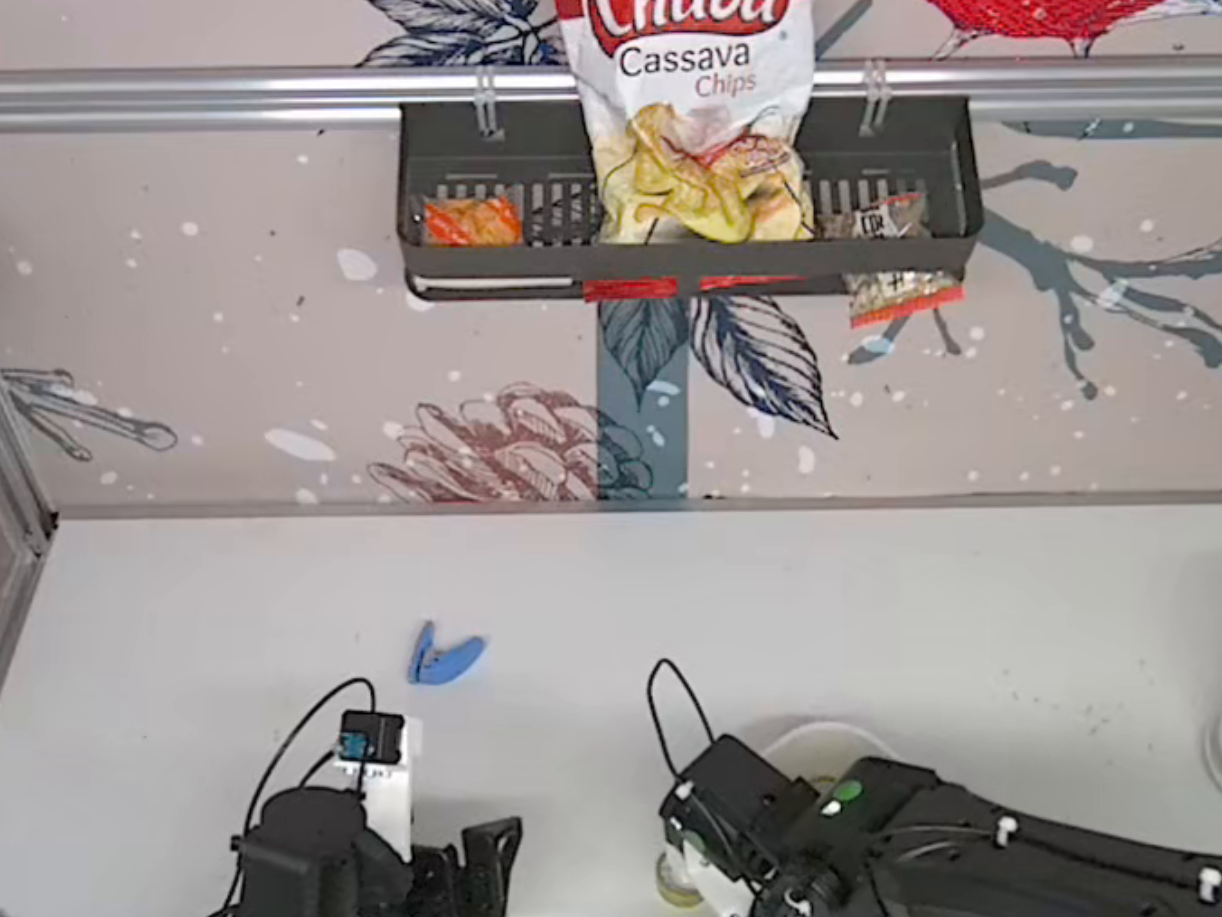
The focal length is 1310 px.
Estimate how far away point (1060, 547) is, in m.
1.23
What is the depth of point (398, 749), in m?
0.80
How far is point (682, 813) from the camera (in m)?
0.74
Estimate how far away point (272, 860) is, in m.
0.68
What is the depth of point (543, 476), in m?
1.25
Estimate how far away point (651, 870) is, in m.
0.98
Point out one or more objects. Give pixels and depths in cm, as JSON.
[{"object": "blue tape dispenser", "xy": [434, 662], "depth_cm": 109.2}]
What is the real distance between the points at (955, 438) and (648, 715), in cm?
61.7
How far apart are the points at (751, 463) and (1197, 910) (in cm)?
77.7
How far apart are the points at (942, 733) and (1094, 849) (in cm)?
50.9
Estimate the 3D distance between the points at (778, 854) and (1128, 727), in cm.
52.6
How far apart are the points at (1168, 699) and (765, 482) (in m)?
0.40
